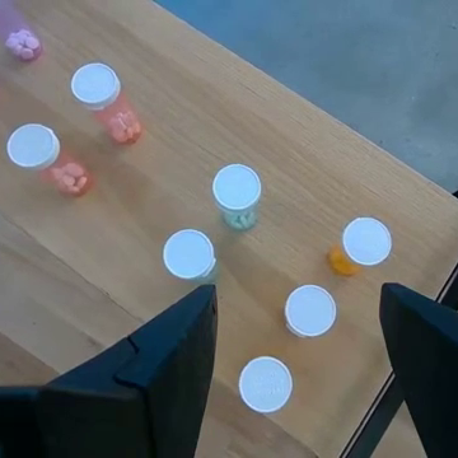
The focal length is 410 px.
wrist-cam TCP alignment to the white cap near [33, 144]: left: 14.0 cm, then up: 2.0 cm
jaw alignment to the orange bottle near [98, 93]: left: 10.7 cm, then up: 4.6 cm
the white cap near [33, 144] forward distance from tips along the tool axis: 13.4 cm
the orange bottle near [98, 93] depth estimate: 23.5 cm
